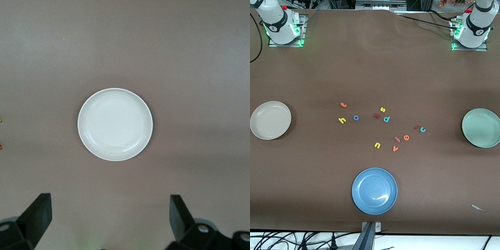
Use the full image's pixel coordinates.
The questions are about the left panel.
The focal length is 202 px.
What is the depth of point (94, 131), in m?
0.560
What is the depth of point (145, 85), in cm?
53.1
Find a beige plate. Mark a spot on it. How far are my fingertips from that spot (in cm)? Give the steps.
Where the fingertips would meet: at (112, 199), depth: about 16.4 cm
Beige plate: at (115, 124), depth: about 55.5 cm
Ahead = object depth - fingertip depth = 55.5 - 16.4 = 39.1 cm
Right of the fingertips: about -1.8 cm
Down from the fingertips: about -6.3 cm
Straight-line distance = sqrt(ahead^2 + right^2 + down^2) = sqrt(39.1^2 + (-1.8)^2 + (-6.3)^2) = 39.6 cm
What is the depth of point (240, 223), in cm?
61.7
